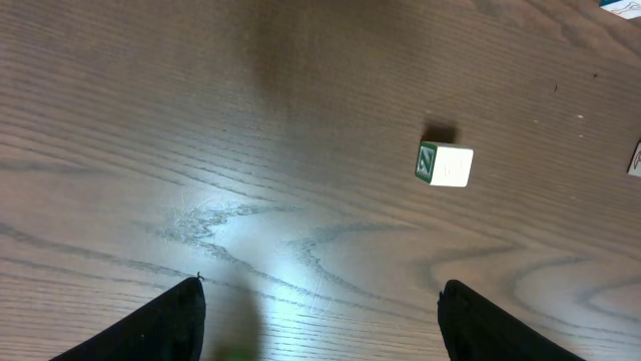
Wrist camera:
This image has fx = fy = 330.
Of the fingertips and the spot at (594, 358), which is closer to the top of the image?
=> the fingertips
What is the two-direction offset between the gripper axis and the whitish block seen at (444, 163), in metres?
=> 0.090 m right, then 0.022 m down
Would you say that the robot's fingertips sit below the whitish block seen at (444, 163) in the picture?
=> yes
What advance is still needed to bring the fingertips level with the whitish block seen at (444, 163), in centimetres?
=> approx. 15.1 cm
